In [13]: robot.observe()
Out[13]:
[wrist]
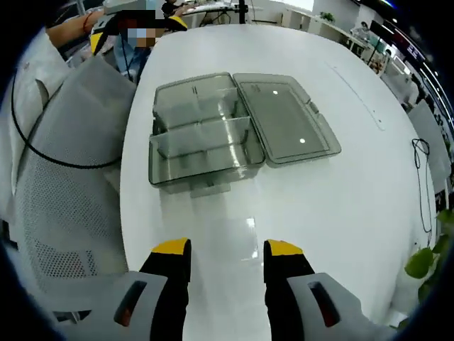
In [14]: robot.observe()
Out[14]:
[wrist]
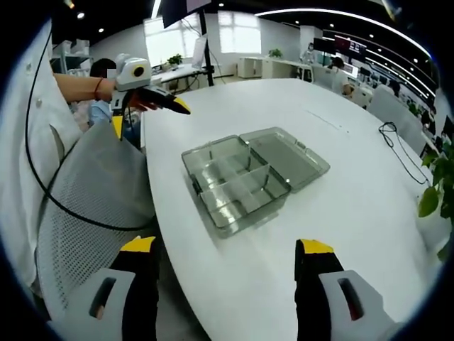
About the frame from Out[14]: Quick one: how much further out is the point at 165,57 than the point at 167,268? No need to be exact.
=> 116 in
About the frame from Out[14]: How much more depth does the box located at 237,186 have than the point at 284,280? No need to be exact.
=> 3 in
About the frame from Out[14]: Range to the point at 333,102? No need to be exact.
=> 23 in
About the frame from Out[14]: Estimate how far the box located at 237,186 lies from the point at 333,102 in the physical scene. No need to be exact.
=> 31 in
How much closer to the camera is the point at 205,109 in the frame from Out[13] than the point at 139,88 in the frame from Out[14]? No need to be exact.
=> 2 in
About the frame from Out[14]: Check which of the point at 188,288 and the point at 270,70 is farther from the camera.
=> the point at 270,70
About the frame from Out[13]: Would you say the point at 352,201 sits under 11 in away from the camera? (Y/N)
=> Y
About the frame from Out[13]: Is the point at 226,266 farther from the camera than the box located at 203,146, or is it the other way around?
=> the box located at 203,146
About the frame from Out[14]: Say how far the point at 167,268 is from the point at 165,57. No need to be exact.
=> 192 in
